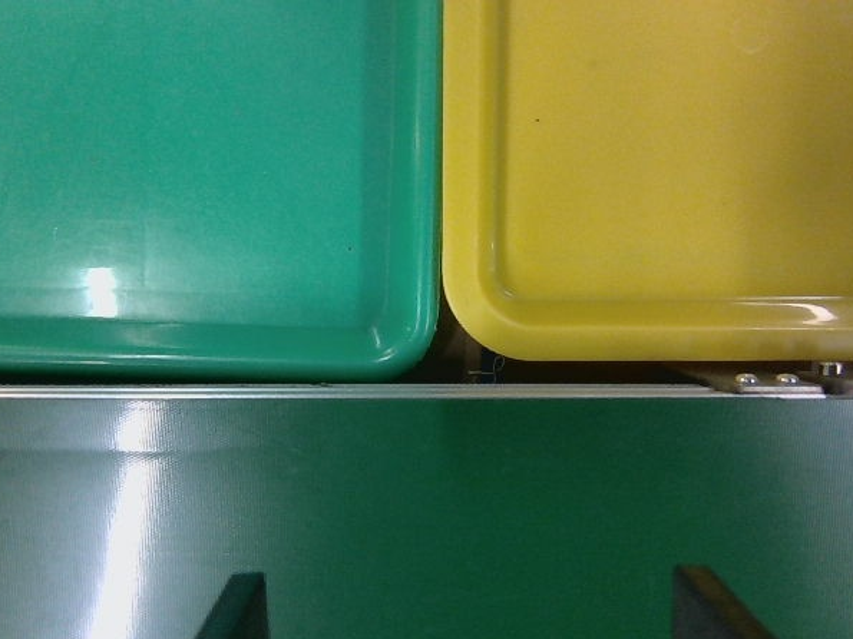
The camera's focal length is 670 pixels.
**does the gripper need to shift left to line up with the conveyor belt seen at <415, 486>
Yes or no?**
yes

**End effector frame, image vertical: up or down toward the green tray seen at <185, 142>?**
up

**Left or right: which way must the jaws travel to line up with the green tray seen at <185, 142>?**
left

